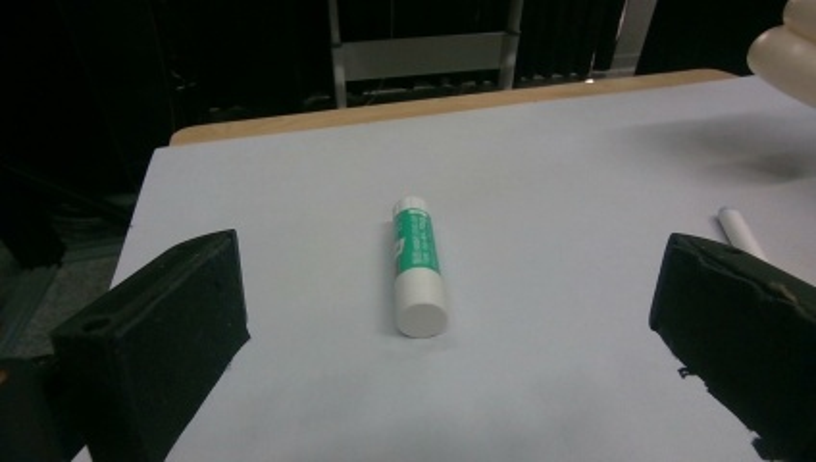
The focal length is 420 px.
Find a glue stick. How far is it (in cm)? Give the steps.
Location: (418, 283)
Opposite edges: (397, 268), (438, 265)
Span in pixels = sqrt((438 - 397)^2 + (268 - 265)^2) = 41 px
Actual span ≈ 2.2 cm
Distance = focal length * actual span / span in pixels = 420 * 2.2 / 41 = 22.5 cm
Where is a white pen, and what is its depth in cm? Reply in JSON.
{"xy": [732, 222], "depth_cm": 27.9}
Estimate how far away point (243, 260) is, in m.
0.26
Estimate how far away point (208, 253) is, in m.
0.08
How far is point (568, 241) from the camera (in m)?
0.28
